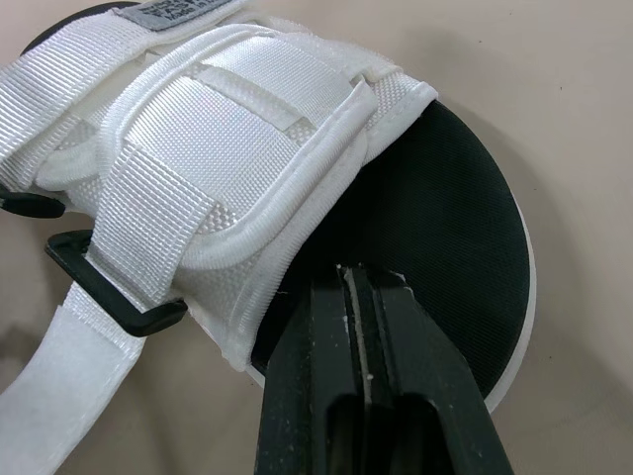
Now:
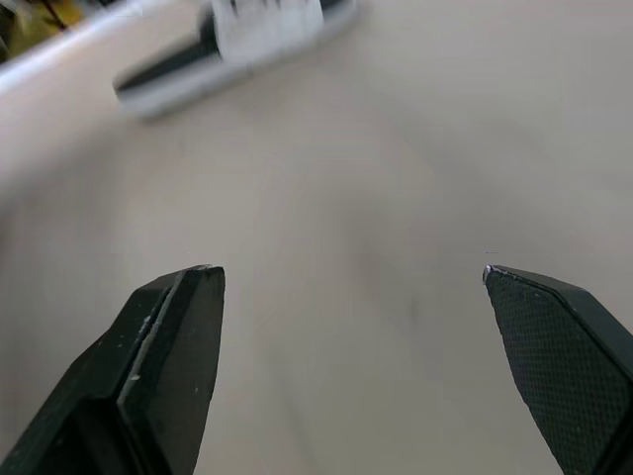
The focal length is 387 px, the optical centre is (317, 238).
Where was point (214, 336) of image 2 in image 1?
on the gripper
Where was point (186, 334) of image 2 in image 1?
on the gripper
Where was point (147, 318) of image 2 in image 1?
on the gripper
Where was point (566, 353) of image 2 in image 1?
on the gripper
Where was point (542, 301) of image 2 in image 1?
on the gripper
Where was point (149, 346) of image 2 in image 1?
on the gripper
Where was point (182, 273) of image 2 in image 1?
on the gripper
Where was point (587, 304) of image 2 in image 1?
on the gripper
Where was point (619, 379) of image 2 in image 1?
on the gripper
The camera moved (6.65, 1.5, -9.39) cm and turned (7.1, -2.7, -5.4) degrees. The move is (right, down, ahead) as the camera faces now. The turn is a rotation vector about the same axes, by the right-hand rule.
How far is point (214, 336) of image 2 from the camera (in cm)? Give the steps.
In image 1: it moves with the camera, so can't triangulate
Estimated depth ≈ 9.0 cm
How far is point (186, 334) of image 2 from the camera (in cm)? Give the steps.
In image 1: it moves with the camera, so can't triangulate
Estimated depth ≈ 6.9 cm
